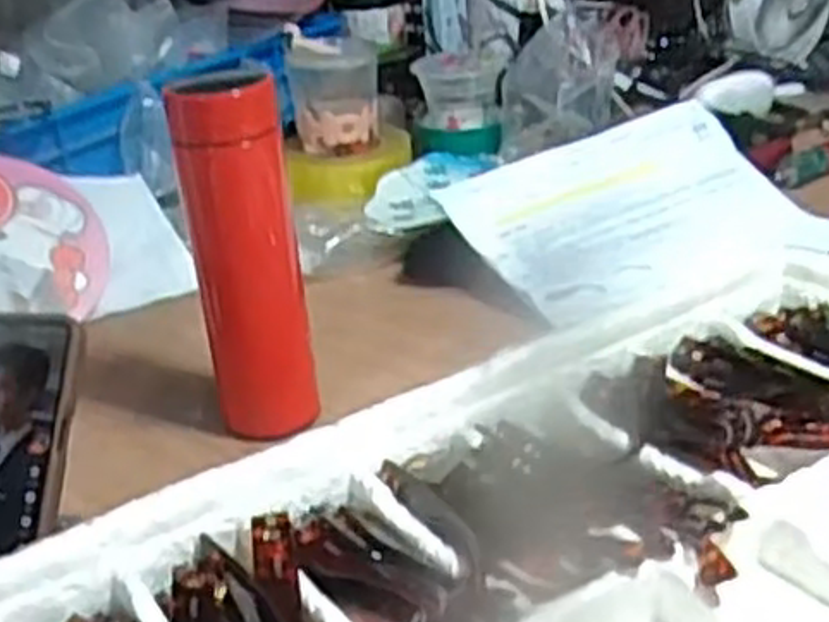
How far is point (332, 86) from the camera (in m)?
1.021
